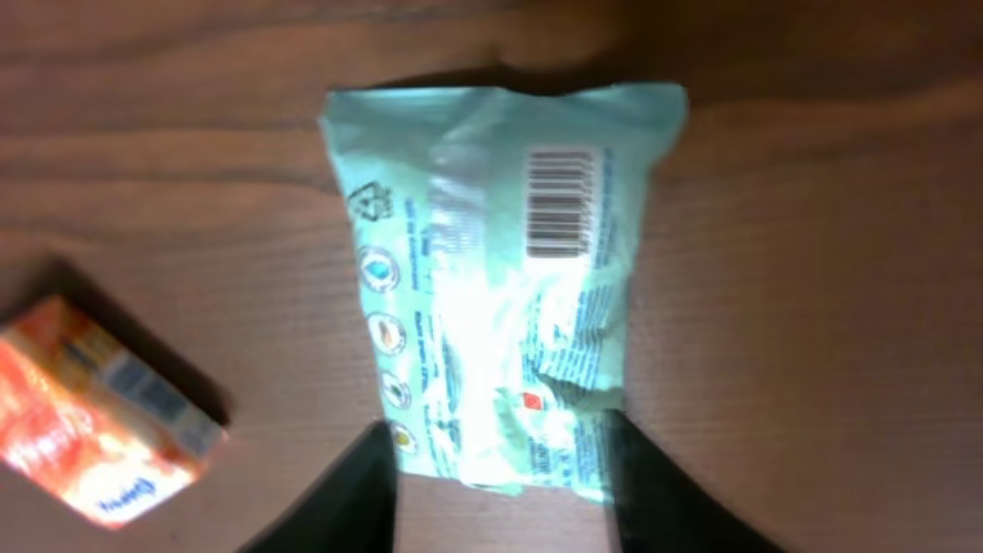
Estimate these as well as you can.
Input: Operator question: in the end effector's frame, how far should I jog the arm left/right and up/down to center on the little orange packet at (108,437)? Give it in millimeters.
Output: Shift 123 millimetres left and 43 millimetres down.
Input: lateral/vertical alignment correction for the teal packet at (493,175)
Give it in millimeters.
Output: Right: 1 millimetre, then up: 47 millimetres.
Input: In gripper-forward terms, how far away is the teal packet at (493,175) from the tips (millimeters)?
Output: 29 millimetres.
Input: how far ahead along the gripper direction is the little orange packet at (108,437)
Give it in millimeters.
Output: 51 millimetres.
